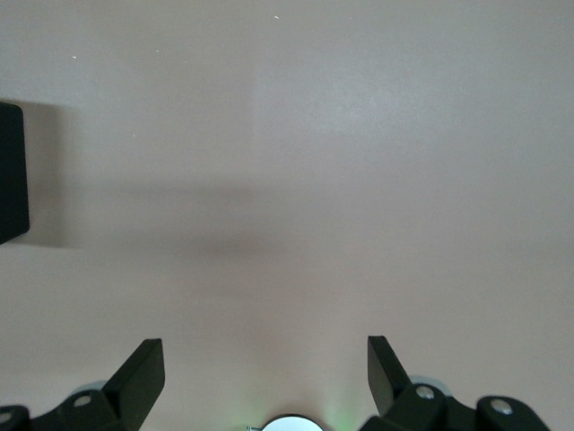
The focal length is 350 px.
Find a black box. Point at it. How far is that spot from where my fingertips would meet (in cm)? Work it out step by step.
Where the fingertips would meet: pixel (266, 343), depth ≈ 16.4 cm
Black box: pixel (14, 217), depth ≈ 58.2 cm
Ahead = object depth - fingertip depth = 58.2 - 16.4 = 41.8 cm
Right of the fingertips ≈ -45.4 cm
Down from the fingertips ≈ -5.8 cm
Distance = √(ahead² + right² + down²) = √(41.8² + (-45.4)² + (-5.8)²) = 62.0 cm
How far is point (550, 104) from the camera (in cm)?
56.2
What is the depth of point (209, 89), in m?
0.569
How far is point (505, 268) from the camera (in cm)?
62.5
